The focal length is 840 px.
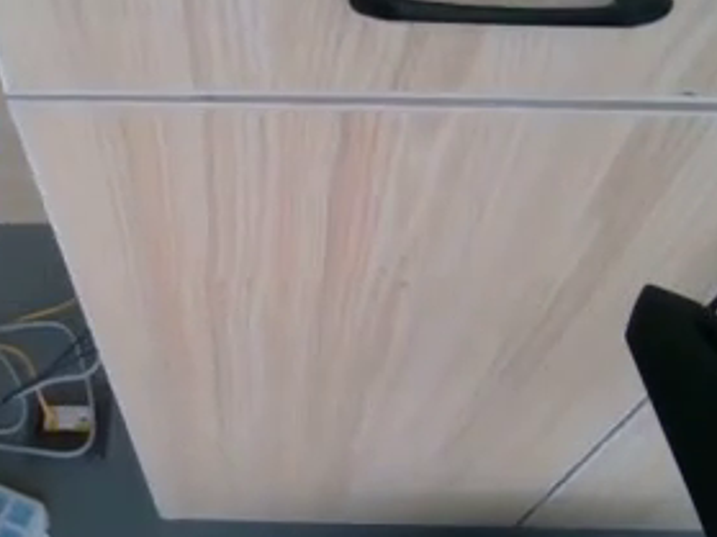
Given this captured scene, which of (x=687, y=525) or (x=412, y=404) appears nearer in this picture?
(x=412, y=404)

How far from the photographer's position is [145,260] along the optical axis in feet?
1.68

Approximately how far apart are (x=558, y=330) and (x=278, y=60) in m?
0.32

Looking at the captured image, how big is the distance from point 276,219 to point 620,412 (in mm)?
399

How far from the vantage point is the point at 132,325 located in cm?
57.7

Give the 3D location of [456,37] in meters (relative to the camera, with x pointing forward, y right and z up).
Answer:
(0.385, 0.041, 0.098)

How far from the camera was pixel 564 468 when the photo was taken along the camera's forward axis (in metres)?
0.86

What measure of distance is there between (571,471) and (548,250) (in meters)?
0.41

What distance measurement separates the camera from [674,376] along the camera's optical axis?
0.13 metres

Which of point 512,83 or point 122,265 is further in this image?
point 122,265

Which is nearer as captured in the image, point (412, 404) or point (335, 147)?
point (335, 147)

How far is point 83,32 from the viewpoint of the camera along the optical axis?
0.36m

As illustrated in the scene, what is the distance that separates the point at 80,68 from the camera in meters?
0.38

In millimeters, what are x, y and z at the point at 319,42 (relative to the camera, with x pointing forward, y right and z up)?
(380, -17, 97)

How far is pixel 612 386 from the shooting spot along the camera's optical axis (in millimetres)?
700

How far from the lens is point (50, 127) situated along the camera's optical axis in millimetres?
410

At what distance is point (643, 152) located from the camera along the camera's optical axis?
458 millimetres

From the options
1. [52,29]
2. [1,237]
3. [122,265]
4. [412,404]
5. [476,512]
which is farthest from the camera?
[1,237]

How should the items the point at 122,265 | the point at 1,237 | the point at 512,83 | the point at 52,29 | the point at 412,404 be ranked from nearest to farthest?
the point at 52,29 < the point at 512,83 < the point at 122,265 < the point at 412,404 < the point at 1,237

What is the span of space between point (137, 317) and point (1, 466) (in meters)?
0.58

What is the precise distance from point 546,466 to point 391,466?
0.492 feet

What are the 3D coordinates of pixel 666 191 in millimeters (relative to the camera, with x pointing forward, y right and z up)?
(487, 163, 40)

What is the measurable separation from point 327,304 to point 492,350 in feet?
0.46
